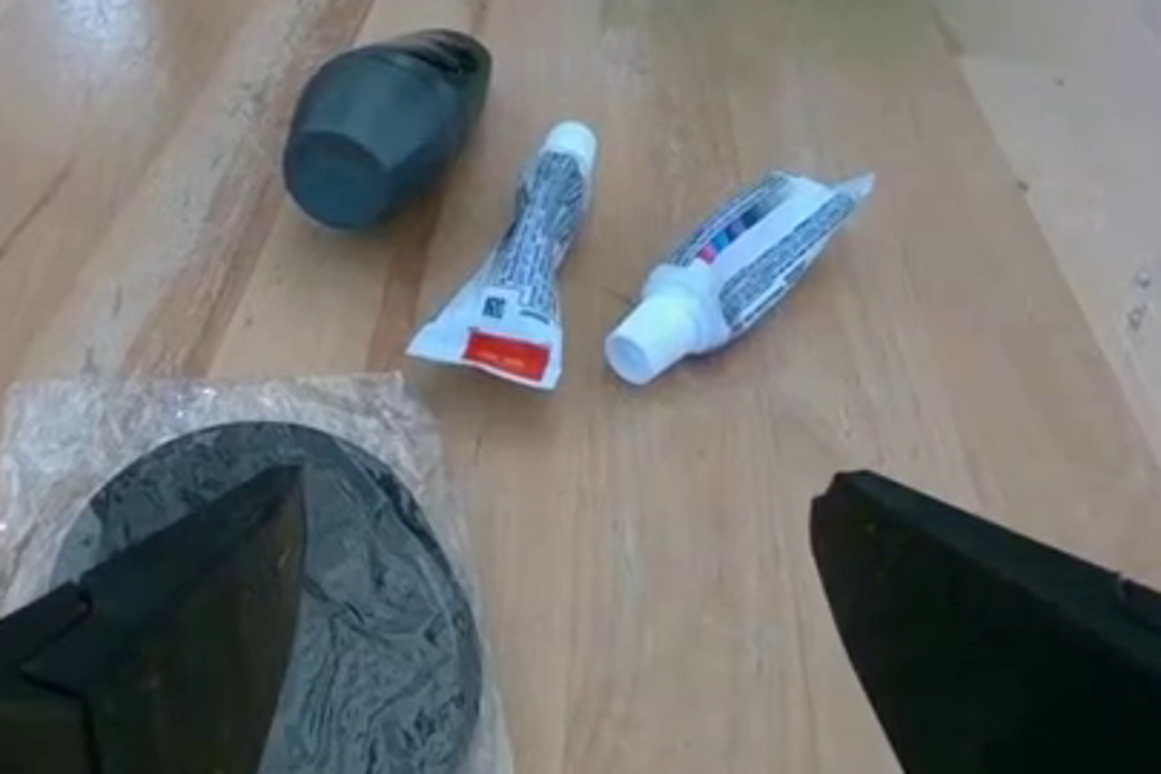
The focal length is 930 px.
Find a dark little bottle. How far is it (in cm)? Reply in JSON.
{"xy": [394, 96], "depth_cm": 25.1}
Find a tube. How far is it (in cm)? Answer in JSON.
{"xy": [732, 270], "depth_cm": 23.5}
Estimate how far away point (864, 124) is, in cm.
32.4
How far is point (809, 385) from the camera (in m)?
0.236
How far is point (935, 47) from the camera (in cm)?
36.6
